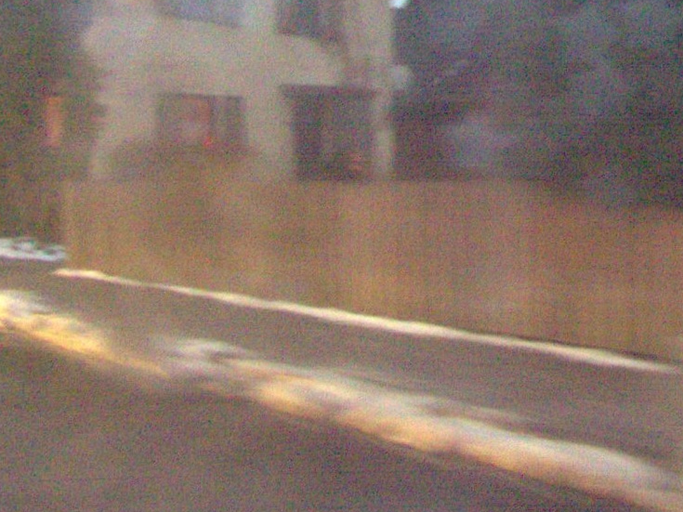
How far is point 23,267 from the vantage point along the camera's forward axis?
16.8 metres

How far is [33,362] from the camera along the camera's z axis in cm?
1886

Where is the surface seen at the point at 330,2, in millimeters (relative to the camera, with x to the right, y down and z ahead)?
(-248, -5768, 21857)

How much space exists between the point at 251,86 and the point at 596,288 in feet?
48.8

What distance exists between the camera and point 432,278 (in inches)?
310

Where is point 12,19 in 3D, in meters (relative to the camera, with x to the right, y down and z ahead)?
(-6.05, -4.36, 18.90)

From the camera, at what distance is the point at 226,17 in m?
19.8

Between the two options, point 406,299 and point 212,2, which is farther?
point 212,2

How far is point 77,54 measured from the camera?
59.6ft

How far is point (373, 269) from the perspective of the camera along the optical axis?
28.4 feet

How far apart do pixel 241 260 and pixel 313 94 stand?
10503mm

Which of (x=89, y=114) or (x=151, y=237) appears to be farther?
(x=89, y=114)

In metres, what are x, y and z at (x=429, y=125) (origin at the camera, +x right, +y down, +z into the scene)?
(2.54, -3.65, 26.85)

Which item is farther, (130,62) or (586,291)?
(130,62)

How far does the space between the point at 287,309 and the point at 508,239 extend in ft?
10.2

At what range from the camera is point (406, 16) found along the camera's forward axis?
29.8 metres

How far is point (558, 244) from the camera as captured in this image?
6.97 m

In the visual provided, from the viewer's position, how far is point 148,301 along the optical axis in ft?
36.2

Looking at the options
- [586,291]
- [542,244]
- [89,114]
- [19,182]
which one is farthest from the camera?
[19,182]

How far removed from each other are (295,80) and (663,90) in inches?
635

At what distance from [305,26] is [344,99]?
6.91 ft

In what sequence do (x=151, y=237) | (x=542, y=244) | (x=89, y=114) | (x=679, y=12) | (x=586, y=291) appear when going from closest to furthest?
(x=679, y=12), (x=586, y=291), (x=542, y=244), (x=151, y=237), (x=89, y=114)

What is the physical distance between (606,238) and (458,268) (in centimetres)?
168
